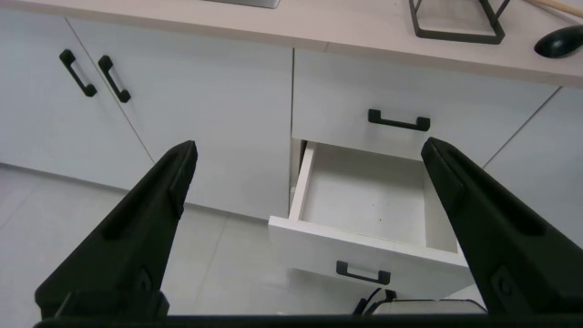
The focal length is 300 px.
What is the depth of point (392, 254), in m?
0.491
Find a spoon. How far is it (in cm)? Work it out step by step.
Pixel: (560, 41)
Edges: (556, 30), (565, 57)
Apparent span = √((565 - 556)² + (57 - 30)²) = 28 px
Physical span ≈ 3.7 cm
Depth = focal length · physical span / apparent span = 300 · 3.7 / 28 = 39.6 cm
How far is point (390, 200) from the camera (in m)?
0.716
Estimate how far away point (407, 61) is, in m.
0.401
